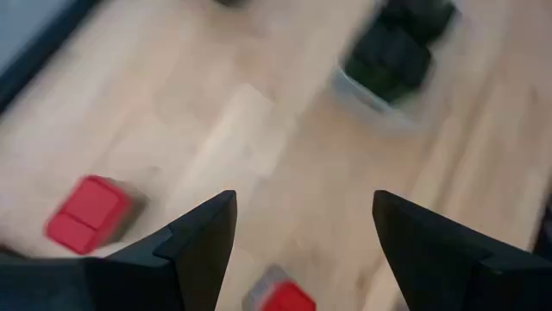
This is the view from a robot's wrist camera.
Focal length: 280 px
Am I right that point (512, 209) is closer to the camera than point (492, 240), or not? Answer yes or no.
No.
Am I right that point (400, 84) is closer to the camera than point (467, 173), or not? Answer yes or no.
Yes.
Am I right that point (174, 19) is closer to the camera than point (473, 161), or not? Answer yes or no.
Yes.
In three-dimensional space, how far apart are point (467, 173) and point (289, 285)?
The distance of point (467, 173) from point (289, 285) is about 34.8 centimetres.
